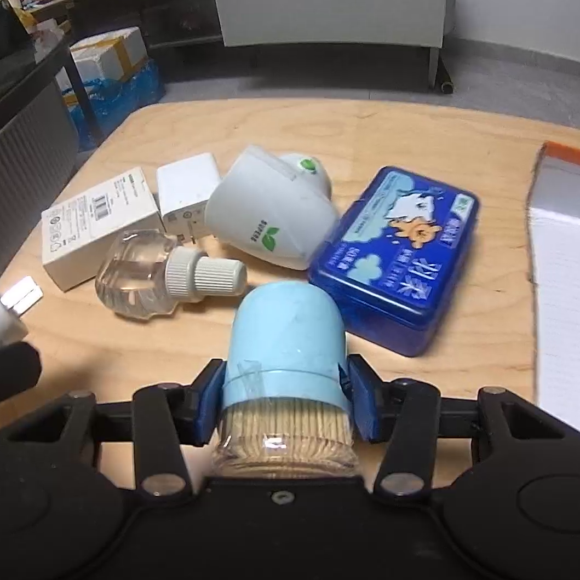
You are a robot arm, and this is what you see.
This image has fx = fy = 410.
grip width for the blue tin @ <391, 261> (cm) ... 5.8
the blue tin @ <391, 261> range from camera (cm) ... 16.7
